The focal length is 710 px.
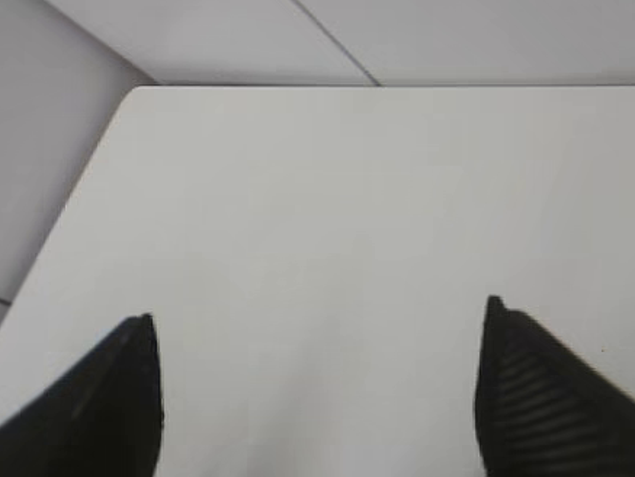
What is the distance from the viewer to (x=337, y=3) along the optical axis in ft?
1.467

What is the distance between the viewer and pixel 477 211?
0.424 metres

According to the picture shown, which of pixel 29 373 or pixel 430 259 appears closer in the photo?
pixel 430 259

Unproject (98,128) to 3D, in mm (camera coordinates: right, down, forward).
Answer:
(-256, -129, 835)

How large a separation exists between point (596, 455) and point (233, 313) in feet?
1.541

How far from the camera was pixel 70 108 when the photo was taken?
807 millimetres

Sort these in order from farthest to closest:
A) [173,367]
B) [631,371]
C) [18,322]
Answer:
[18,322] → [173,367] → [631,371]

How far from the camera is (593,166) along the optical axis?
0.385 m

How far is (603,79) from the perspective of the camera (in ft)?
1.338

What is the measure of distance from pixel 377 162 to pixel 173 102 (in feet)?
1.082

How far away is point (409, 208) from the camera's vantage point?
462 millimetres

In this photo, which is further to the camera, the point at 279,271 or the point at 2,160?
the point at 2,160

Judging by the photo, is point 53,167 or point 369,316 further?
point 53,167

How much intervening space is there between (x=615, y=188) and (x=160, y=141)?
48.8cm

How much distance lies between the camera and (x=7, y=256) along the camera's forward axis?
2.629 ft

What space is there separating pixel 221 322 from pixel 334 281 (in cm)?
11.1

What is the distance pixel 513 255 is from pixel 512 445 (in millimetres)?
301

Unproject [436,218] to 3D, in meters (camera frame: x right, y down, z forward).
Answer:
(0.074, -0.012, 0.443)

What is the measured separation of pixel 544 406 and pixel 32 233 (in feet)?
2.630

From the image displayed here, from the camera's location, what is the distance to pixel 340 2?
1.458 feet

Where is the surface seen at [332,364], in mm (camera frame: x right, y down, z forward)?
(9, 79, 451)

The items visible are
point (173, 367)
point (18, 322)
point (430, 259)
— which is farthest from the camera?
point (18, 322)

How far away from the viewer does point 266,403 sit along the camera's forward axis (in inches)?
18.65
